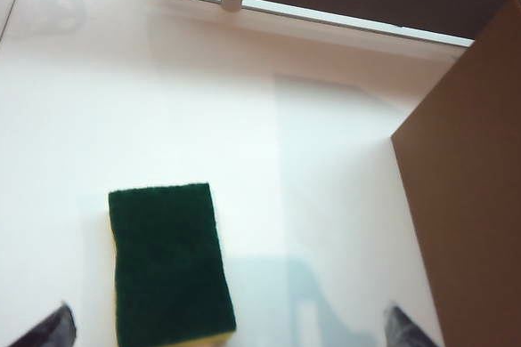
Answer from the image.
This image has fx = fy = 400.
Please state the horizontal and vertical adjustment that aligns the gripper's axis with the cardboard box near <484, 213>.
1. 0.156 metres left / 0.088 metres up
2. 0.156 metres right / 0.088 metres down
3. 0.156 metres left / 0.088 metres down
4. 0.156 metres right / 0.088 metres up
2
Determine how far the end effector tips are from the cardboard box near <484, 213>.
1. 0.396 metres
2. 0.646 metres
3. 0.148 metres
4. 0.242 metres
4
